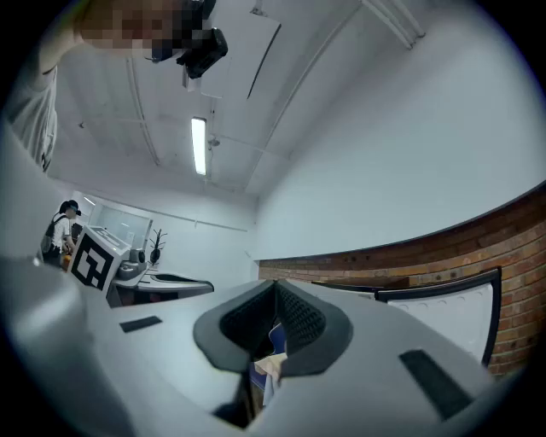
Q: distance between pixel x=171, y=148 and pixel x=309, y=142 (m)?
2.91
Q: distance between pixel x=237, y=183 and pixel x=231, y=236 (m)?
1.36
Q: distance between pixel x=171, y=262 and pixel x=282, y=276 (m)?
2.39
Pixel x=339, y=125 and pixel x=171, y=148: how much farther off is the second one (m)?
1.14
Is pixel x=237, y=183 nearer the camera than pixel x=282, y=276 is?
no
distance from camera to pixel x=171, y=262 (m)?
2.24
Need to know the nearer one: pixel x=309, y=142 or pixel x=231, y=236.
pixel x=309, y=142
